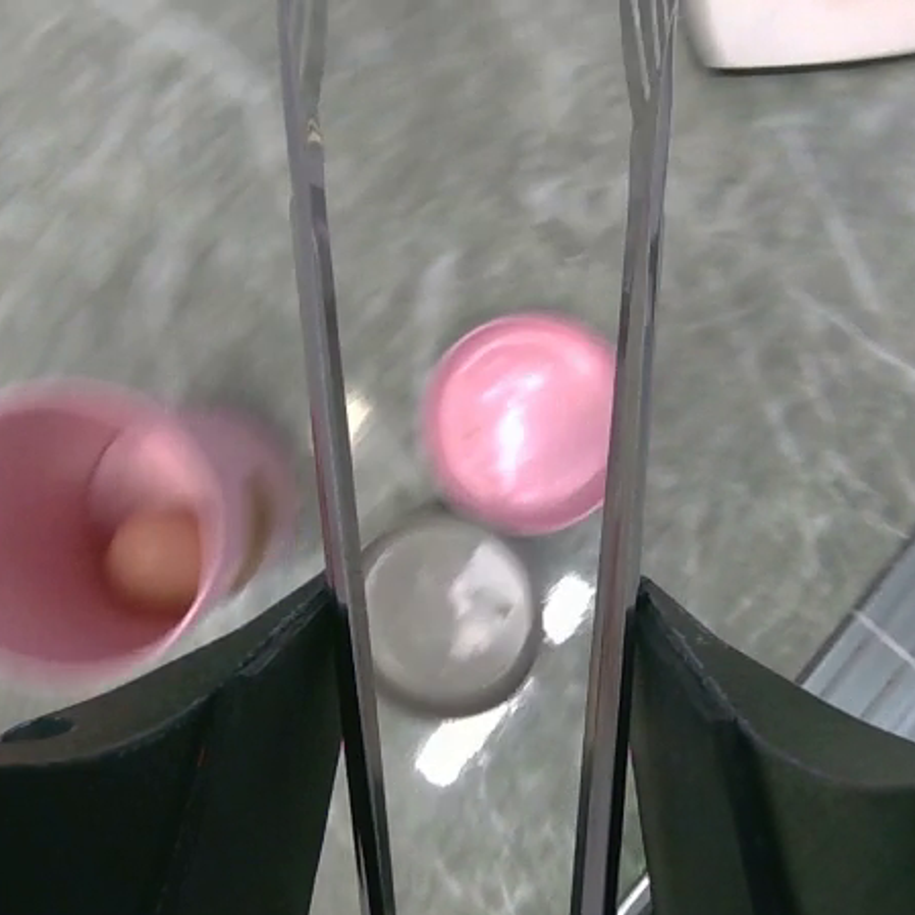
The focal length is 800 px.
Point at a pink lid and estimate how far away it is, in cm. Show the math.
Pixel: (520, 392)
Endpoints: (505, 531), (528, 314)
Size in pixels = √((528 − 505)² + (531 − 314)²) = 218 px
True size ≈ 11.4 cm
Distance from the camera = focal length × true size / size in pixels = 800 × 11.4 / 218 = 41.8 cm
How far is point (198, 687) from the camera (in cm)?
8.9
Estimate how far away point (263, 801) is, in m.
0.096
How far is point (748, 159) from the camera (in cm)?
44.6
